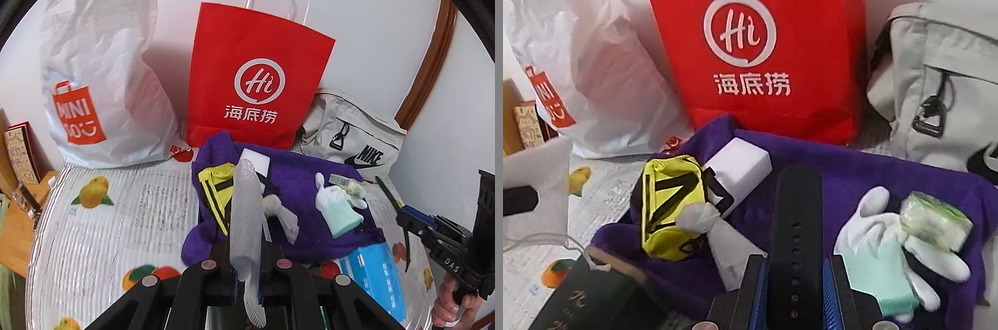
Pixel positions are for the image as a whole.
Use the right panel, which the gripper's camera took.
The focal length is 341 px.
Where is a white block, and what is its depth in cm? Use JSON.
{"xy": [741, 165], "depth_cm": 34.2}
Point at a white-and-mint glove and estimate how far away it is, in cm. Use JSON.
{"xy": [876, 244], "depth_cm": 26.5}
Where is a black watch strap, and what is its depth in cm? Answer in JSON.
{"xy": [795, 272], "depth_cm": 12.3}
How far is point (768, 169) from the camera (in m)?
0.366
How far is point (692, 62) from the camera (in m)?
0.380
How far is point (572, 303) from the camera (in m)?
0.213
